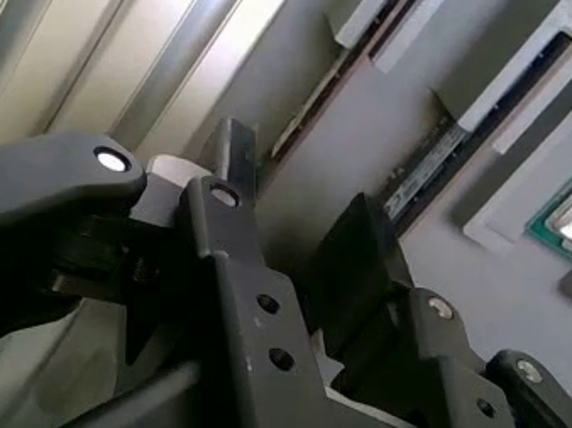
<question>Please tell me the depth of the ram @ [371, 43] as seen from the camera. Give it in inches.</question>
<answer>Close to 6 inches.</answer>
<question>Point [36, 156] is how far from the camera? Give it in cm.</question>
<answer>Point [36, 156] sits about 10 centimetres away.</answer>
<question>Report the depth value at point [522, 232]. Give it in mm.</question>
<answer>Point [522, 232] sits about 190 millimetres away.</answer>
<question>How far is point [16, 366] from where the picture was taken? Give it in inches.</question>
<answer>9 inches.</answer>
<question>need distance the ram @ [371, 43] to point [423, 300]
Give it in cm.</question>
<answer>Roughly 6 centimetres.</answer>
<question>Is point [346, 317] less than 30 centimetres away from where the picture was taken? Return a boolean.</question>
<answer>True</answer>
